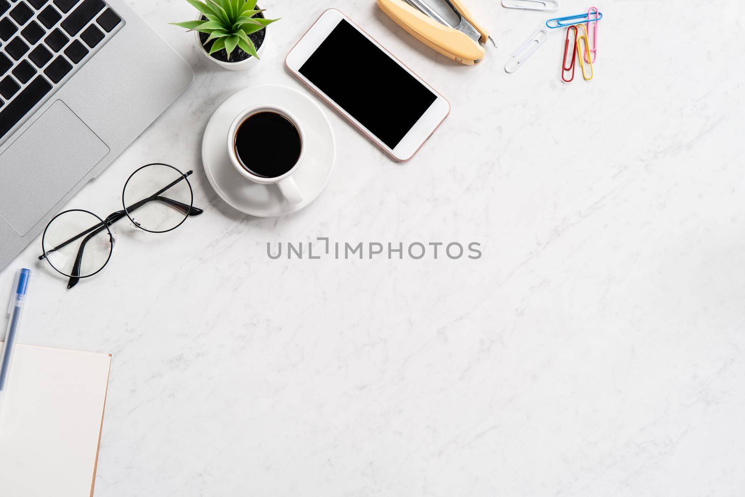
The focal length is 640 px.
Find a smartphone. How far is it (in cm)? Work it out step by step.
Location: (367, 85)
Opposite edges: (305, 33), (429, 135)
Span in the image = √((429 − 305)² + (135 − 33)²) = 161 px
Actual span ≈ 13.7 cm
Distance = focal length × actual span ÷ span in the image = 640 × 13.7 ÷ 161 = 54.5 cm
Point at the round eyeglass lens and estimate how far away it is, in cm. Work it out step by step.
Location: (77, 243)
Opposite edges: (44, 233), (110, 253)
Span in the image = √((110 − 44)² + (253 − 233)²) = 69 px
Actual span ≈ 5.8 cm
Distance = focal length × actual span ÷ span in the image = 640 × 5.8 ÷ 69 = 53.8 cm
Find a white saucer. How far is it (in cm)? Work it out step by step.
Location: (305, 171)
Opposite edges: (208, 179), (330, 125)
Span in the image = √((330 − 208)² + (179 − 125)²) = 133 px
Actual span ≈ 11.1 cm
Distance = focal length × actual span ÷ span in the image = 640 × 11.1 ÷ 133 = 53.4 cm
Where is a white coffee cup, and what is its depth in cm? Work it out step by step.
Location: (278, 180)
Opposite edges: (243, 110), (296, 204)
Span in the image = √((296 − 243)² + (204 − 110)²) = 108 px
Actual span ≈ 8.4 cm
Distance = focal length × actual span ÷ span in the image = 640 × 8.4 ÷ 108 = 49.8 cm
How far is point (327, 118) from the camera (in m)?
0.535
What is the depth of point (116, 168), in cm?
54.5
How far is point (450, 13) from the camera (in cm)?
56.0
